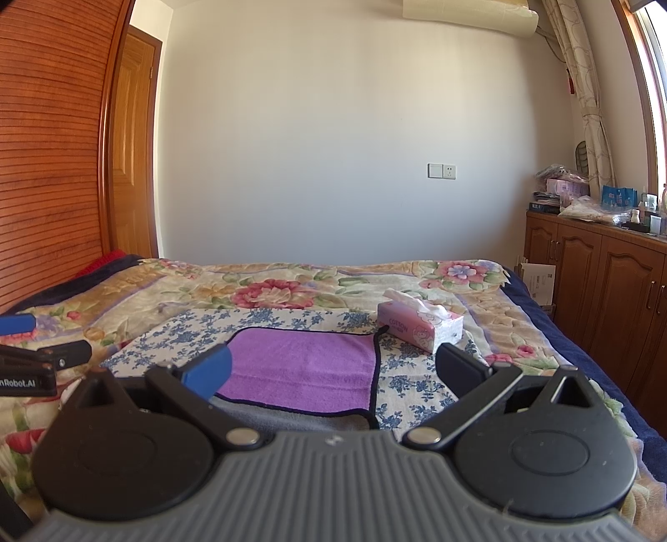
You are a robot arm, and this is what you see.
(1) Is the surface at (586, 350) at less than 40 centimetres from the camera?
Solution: no
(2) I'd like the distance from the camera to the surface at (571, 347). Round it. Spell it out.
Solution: fifty-four centimetres
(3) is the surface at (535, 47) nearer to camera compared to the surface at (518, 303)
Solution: no
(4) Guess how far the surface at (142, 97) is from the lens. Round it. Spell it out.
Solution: one hundred sixty-three centimetres
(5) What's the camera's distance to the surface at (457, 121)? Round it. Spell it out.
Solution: one hundred sixty-five centimetres
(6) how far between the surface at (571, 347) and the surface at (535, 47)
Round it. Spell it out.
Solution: two hundred fifteen centimetres
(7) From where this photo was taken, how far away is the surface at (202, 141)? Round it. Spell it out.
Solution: one hundred eighty-six centimetres
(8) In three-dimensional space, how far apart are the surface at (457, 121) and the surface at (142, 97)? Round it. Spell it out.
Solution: two hundred seventeen centimetres
